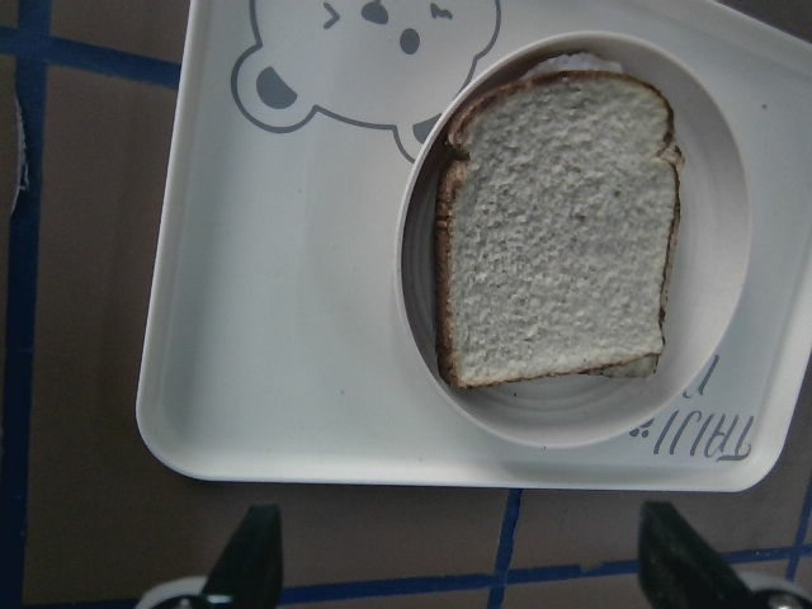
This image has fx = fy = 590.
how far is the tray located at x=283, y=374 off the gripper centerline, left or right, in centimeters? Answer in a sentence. To be in line with the tray located at x=283, y=374, the fingertips should slide 7.0 centimeters to the left.
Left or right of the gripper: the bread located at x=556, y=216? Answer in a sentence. In this image, the bread located at x=556, y=216 sits on the gripper's right.
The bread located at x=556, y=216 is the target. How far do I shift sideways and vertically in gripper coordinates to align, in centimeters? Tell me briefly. Go 5.1 centimeters to the right and 8.5 centimeters up.
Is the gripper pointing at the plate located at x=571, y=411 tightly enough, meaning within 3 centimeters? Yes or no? No
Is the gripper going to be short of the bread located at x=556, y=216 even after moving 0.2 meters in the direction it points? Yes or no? No
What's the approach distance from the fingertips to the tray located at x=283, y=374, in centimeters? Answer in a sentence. The tray located at x=283, y=374 lies ahead of the gripper tips, along the gripper axis, by 10.7 centimeters.
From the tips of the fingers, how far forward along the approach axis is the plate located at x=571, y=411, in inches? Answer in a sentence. Depth-wise, along the approach, the plate located at x=571, y=411 lies in front of the fingers by 5.7 inches.
